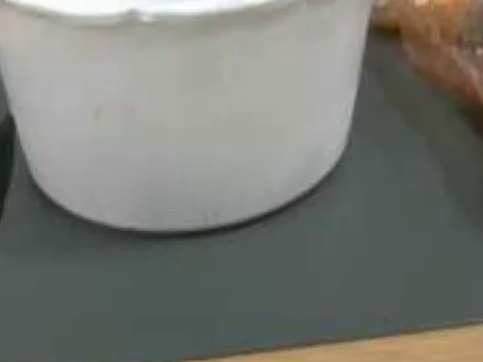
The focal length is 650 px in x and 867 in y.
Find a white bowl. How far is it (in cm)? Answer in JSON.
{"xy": [178, 25], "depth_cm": 25.8}
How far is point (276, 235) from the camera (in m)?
0.305
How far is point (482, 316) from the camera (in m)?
0.255
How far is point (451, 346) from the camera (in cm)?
24.5
